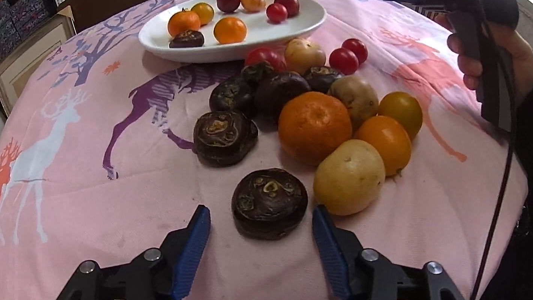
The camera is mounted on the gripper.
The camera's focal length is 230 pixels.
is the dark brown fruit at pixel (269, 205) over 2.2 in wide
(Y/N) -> N.
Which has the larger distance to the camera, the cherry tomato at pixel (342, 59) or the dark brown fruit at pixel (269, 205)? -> cherry tomato
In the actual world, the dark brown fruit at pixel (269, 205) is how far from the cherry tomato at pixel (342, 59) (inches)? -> 6.5
